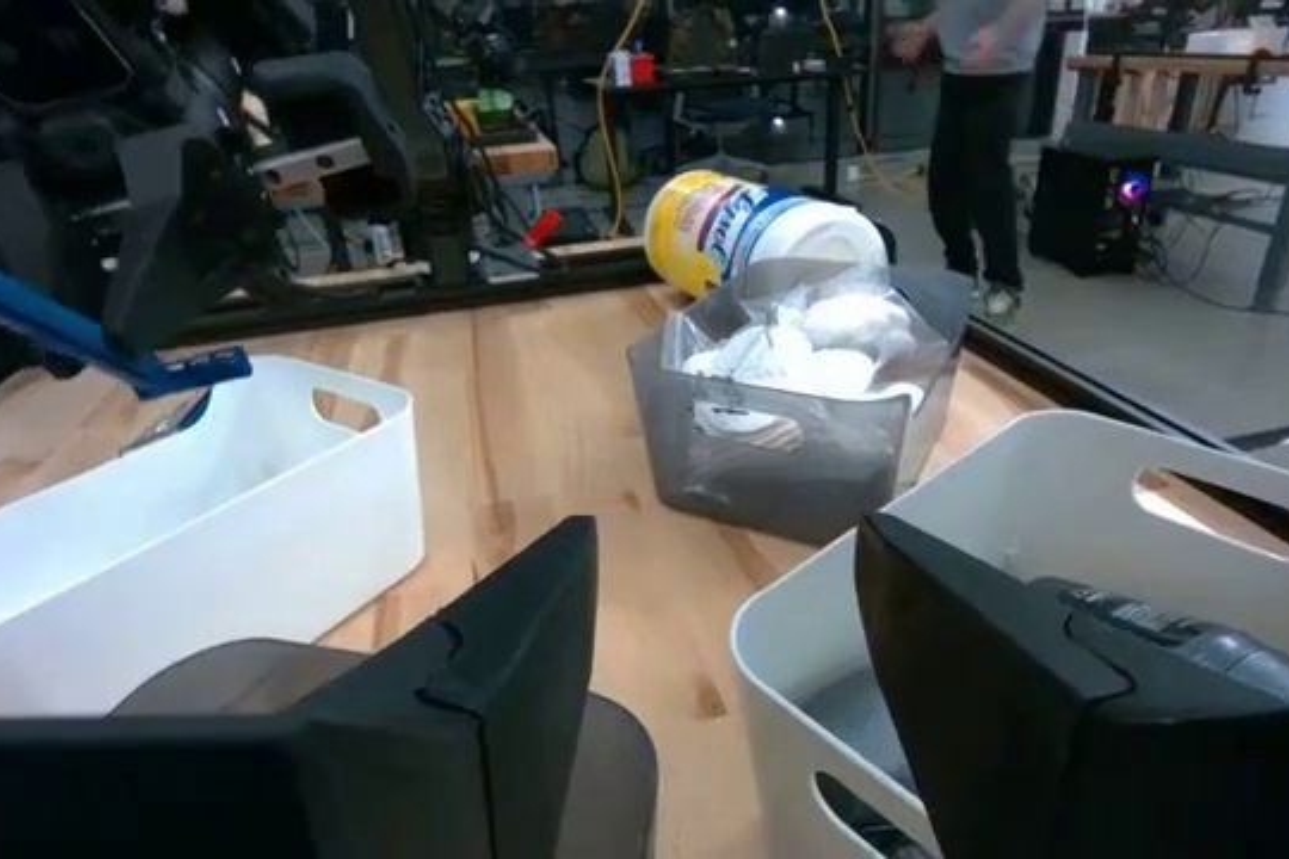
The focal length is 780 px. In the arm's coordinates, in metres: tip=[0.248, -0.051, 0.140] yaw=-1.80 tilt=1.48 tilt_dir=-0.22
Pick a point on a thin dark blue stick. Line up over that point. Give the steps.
Thin dark blue stick: pixel (41, 311)
Going straight down, the gripper lands: below the image
Error right in the image ≈ -0.174 m
Error up in the image ≈ 0.103 m
Image right, in the arm's axes = (cos(yaw), sin(yaw)) = (cos(-1.80), sin(-1.80)) = (-0.227, -0.974)
Image up, in the arm's axes = (-sin(yaw), cos(yaw)) = (0.974, -0.227)
Move = error right · image right + error up · image up = -0.174 · (-0.227, -0.974) + 0.103 · (0.974, -0.227) = (0.140, 0.146) m
Target = tip + move = (0.248, -0.051) + (0.140, 0.146) = (0.388, 0.095) m
Length of the move = √(0.140² + 0.146²) = 0.202 m
Lined up already (within 0.02 m)? 0.202 ≥ 0.02, so no
